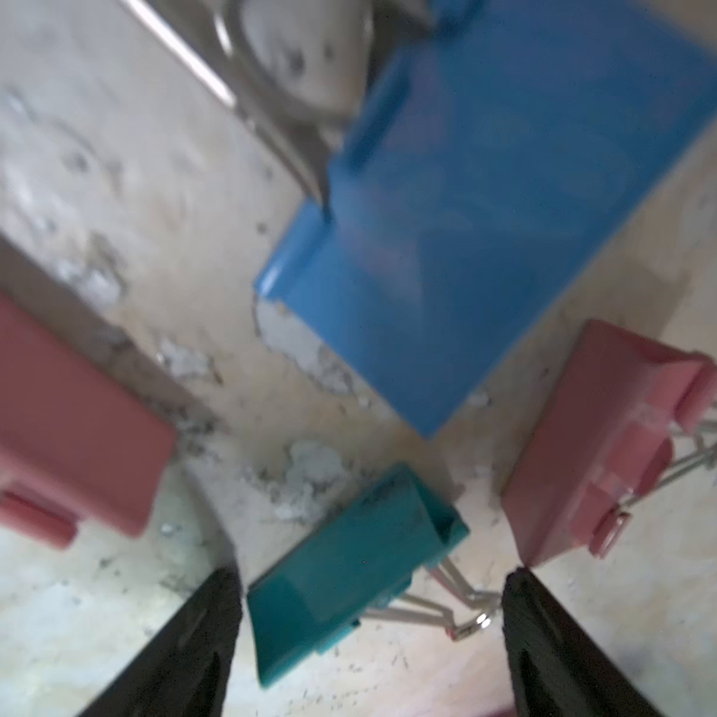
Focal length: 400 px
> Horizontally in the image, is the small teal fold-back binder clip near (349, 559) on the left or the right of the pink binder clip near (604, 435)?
Left.
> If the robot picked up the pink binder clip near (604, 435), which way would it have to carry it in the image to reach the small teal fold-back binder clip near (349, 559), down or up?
Down.
